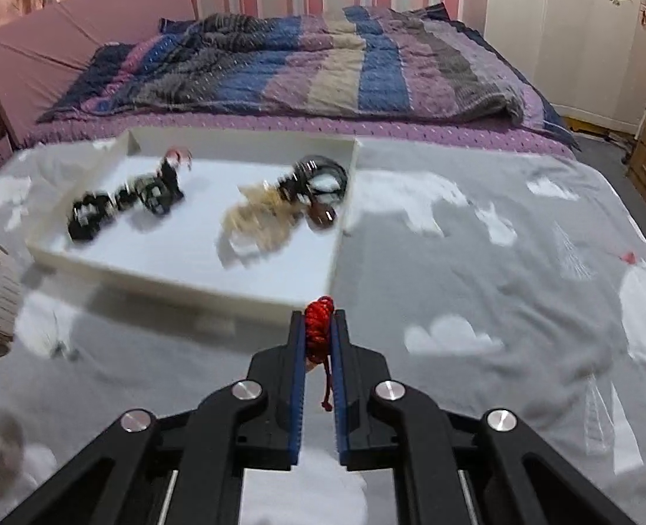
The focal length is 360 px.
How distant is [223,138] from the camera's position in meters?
0.43

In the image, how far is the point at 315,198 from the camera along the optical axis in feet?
1.21

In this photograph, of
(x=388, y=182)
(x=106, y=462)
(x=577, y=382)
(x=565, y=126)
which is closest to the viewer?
(x=106, y=462)

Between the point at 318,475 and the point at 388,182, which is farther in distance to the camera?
the point at 388,182

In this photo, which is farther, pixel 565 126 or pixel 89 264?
pixel 565 126

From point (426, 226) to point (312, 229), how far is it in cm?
11.6

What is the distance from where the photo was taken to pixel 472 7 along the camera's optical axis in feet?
6.38

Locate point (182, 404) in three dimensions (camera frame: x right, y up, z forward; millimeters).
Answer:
(-102, -107, 239)

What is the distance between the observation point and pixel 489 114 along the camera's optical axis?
1024 millimetres

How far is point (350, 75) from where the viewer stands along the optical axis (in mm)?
1203

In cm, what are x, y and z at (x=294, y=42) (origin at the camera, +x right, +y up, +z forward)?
(-13.2, 101.6, 145.8)

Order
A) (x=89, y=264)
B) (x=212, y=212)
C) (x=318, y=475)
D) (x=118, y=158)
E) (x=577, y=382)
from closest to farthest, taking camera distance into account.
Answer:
(x=318, y=475) → (x=577, y=382) → (x=89, y=264) → (x=212, y=212) → (x=118, y=158)

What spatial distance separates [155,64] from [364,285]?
1.65 meters

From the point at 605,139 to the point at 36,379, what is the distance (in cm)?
326.6

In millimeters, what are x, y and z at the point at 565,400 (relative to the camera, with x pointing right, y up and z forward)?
(193, -116, 228)

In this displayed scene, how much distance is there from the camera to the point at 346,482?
0.21 meters

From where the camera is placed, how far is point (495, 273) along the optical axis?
31.6cm

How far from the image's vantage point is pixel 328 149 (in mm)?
420

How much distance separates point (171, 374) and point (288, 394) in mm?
214

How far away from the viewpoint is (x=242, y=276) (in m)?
0.32

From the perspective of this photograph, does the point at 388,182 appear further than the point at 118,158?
No

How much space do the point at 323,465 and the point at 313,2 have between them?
9.851 feet

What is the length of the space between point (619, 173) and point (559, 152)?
148.3cm
